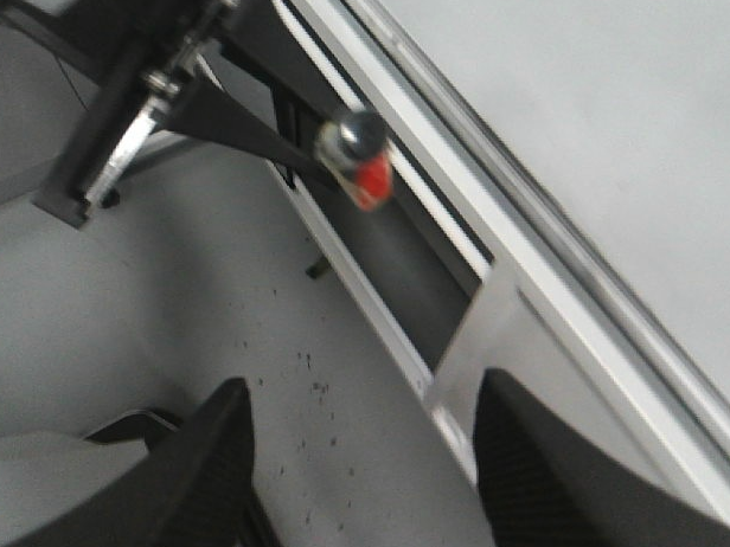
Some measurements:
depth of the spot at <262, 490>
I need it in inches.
41 inches.

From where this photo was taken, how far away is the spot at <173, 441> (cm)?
9 centimeters.

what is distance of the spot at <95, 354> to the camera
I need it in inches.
45 inches.

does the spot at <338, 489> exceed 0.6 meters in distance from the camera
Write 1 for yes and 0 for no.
1

